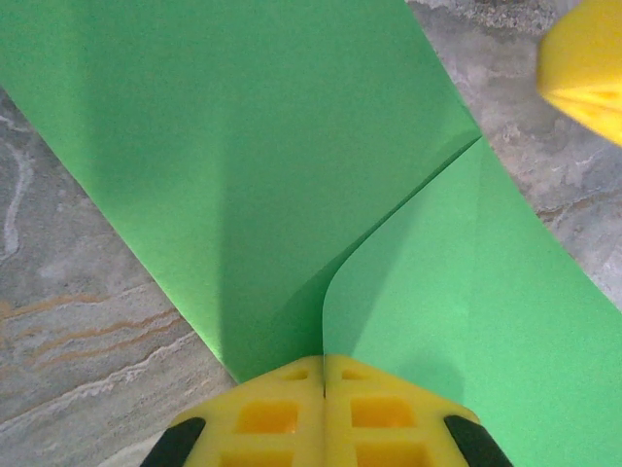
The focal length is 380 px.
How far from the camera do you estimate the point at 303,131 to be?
0.096 m

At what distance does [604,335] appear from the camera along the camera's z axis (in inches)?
4.93

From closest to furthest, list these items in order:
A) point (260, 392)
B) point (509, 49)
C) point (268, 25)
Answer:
1. point (260, 392)
2. point (268, 25)
3. point (509, 49)

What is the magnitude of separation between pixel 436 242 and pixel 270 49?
0.067 meters

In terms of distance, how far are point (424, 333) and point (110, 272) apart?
0.257 feet

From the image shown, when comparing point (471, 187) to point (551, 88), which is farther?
point (471, 187)

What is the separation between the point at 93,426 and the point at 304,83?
91mm

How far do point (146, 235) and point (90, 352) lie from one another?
0.026 metres

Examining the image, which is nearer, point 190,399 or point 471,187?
point 190,399

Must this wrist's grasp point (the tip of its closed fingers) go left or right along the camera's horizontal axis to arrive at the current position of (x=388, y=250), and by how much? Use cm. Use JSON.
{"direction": "right", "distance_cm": 1.8}

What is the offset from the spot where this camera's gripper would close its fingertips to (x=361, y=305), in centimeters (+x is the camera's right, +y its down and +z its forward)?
(1.0, -1.7, 0.4)

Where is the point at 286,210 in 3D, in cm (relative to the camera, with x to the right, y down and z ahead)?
(-0.7, -0.6, 9.3)

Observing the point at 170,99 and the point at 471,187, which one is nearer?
the point at 170,99

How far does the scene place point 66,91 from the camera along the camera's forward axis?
7.9cm

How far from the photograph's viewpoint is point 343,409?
0.066 meters

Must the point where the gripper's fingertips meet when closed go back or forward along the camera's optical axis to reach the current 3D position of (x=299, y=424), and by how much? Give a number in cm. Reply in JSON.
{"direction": "back", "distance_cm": 3.0}

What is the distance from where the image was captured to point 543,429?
0.115 metres

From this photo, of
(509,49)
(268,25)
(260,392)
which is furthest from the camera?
(509,49)

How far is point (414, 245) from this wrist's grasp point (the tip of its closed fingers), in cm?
4.2

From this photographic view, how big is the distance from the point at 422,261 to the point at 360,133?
0.125 feet

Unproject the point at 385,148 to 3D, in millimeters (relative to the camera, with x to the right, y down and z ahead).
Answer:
(19, -23, 104)

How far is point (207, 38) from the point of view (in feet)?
0.293

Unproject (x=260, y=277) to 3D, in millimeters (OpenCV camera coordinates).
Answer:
(-13, 10, 91)

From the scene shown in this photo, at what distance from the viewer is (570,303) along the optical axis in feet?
0.396

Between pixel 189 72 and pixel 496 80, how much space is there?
0.093 m

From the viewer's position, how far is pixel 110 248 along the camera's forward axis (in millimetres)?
80

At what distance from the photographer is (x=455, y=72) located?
4.49 inches
